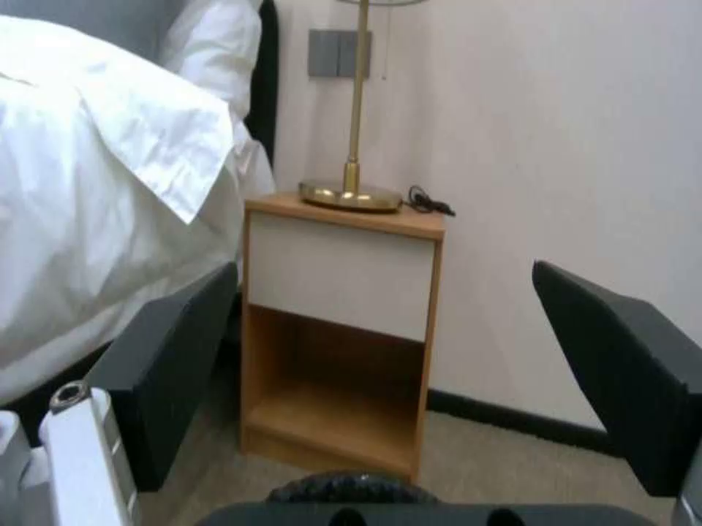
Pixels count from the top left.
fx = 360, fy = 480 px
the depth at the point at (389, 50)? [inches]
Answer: About 36.2 in.
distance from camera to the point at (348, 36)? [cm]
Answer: About 93.4 cm.
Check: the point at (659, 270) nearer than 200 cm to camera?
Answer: Yep.
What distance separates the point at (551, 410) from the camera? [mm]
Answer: About 958 mm.
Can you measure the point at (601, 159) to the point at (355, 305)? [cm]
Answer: About 64.5 cm.
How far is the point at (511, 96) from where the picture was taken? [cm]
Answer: About 86.8 cm.
